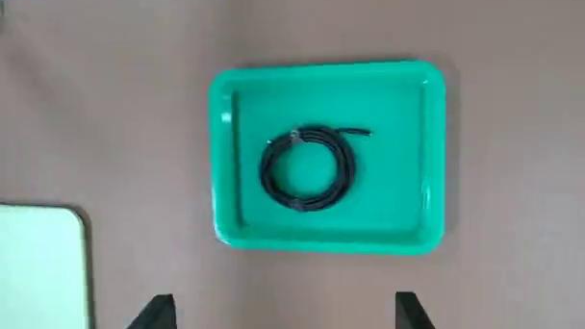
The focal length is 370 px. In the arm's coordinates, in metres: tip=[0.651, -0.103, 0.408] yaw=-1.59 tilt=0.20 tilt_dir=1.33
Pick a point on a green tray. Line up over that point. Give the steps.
Green tray: at (434, 157)
Going straight down, the gripper lands at: (357, 181)
Gap right in the image ~ 0.106 m
Gap up in the image ~ 0.037 m
Image right, in the arm's axes = (cos(yaw), sin(yaw)) = (cos(-1.59), sin(-1.59)) = (-0.019, -1.000)
Image up, in the arm's axes = (-sin(yaw), cos(yaw)) = (1.000, -0.019)
Move = gap right * image right + gap up * image up = 0.106 * (-0.019, -1.000) + 0.037 * (1.000, -0.019) = (0.035, -0.107) m
Target = tip + move = (0.651, -0.103) + (0.035, -0.107) = (0.686, -0.210) m
Length of the move = sqrt(0.035**2 + (-0.107)**2) = 0.113 m
Lined up already (within 0.02 m)? 0.113 >= 0.02, so no
